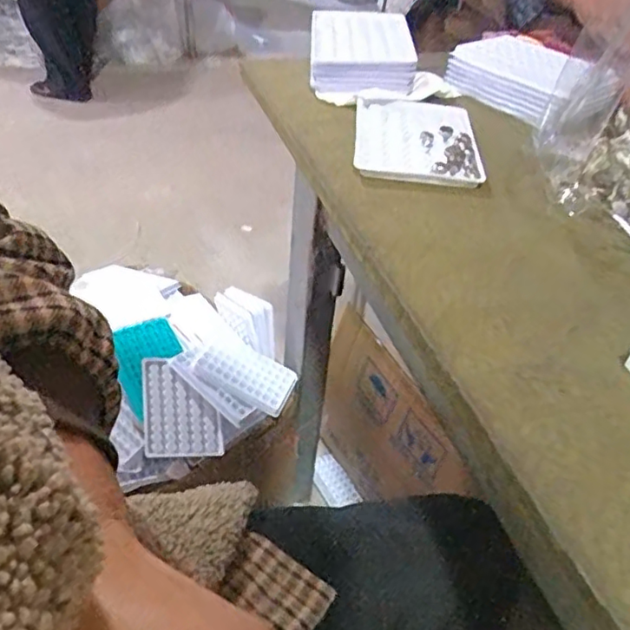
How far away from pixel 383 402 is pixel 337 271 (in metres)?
0.277

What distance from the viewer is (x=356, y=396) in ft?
3.146

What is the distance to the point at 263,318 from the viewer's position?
0.822 meters

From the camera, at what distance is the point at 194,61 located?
2535 mm

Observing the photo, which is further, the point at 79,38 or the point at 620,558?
the point at 79,38

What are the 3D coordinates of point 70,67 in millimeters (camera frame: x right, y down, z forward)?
(-967, -980, 2368)

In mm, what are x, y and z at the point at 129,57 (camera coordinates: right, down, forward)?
(-775, -1075, 2500)

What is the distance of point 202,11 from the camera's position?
2.634 metres

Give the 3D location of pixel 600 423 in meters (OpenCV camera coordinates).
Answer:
(0.133, 0.051, 0.278)

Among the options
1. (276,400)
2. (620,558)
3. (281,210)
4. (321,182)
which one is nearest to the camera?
(620,558)

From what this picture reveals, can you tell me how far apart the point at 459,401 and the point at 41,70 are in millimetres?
2536

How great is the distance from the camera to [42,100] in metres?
2.255

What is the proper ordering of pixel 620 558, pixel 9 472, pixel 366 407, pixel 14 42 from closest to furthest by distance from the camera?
1. pixel 9 472
2. pixel 620 558
3. pixel 366 407
4. pixel 14 42

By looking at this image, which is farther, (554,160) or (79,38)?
(79,38)

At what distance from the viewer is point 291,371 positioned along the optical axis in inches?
32.39

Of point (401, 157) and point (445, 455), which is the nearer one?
point (401, 157)

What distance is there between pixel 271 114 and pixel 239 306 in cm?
35.6

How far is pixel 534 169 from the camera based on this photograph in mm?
461

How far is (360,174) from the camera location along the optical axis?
43.2 centimetres

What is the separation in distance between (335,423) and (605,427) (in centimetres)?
76.1

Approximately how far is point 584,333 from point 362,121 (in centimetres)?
25.9

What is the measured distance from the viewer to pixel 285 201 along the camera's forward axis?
1.851m

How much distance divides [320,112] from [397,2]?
2.199ft
